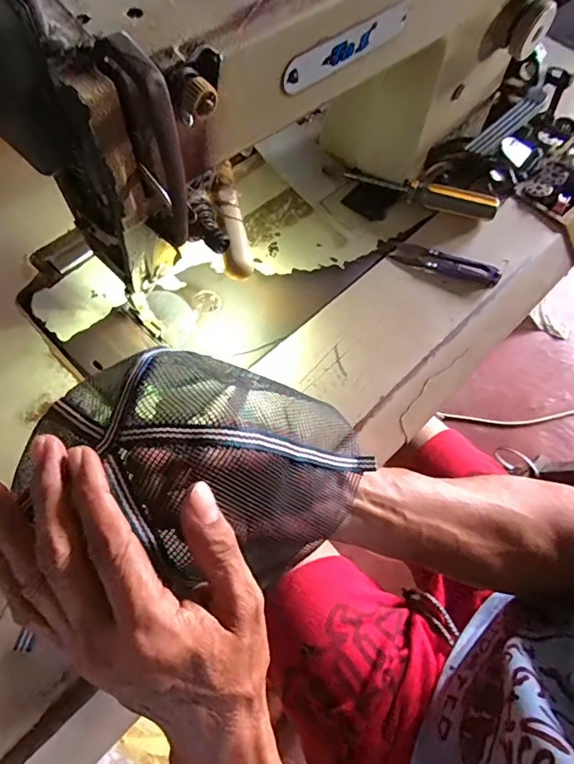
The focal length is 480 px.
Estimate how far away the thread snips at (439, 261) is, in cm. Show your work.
Edge pixels: (379, 246), (499, 280)
Actual span across the line of sight ≈ 11.4 cm
Span in the image = √((499 - 379)² + (280 - 246)²) = 125 px
Distance = focal length · actual span / span in the image = 480 · 11.4 / 125 = 43.8 cm
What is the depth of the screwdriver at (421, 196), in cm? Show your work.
Edge pixels: (343, 177), (500, 206)
Actual span across the line of sight ≈ 15.3 cm
Span in the image = √((500 - 343)² + (206 - 177)²) = 160 px
Distance = focal length · actual span / span in the image = 480 · 15.3 / 160 = 45.9 cm
